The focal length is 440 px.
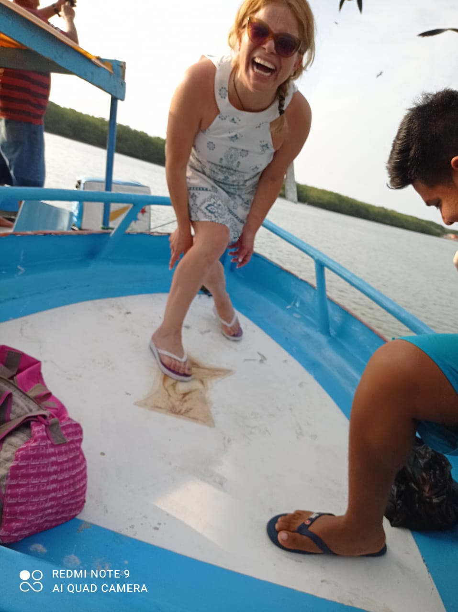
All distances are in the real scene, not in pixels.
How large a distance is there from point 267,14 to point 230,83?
8.9 inches

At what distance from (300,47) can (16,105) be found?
1.78 meters

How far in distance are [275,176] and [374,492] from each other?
3.95 feet

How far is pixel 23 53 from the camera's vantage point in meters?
2.03

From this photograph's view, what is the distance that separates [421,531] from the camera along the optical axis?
1.03m

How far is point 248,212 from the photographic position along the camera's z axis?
5.73ft

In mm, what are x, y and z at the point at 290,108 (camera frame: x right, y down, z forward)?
(217, -695, 1536)

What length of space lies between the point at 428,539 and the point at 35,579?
88 cm

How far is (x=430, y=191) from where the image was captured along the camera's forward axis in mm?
861

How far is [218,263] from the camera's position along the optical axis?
1.80 m

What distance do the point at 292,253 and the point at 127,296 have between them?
3.04 meters

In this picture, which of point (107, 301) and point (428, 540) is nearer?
point (428, 540)

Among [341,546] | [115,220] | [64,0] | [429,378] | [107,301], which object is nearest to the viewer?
[429,378]

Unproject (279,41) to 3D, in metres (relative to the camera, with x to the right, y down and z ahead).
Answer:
(0.15, -0.78, 1.29)

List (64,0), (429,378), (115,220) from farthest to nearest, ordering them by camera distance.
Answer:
(115,220), (64,0), (429,378)

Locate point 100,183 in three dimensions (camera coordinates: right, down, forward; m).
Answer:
(-0.85, -0.81, 2.90)

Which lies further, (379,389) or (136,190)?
(136,190)

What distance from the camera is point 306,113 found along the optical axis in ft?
5.20

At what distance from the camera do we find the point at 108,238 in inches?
78.8

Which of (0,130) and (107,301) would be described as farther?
(0,130)

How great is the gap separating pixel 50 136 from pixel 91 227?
481 centimetres

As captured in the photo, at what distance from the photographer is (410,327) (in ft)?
3.93

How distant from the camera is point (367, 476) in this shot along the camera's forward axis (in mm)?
845
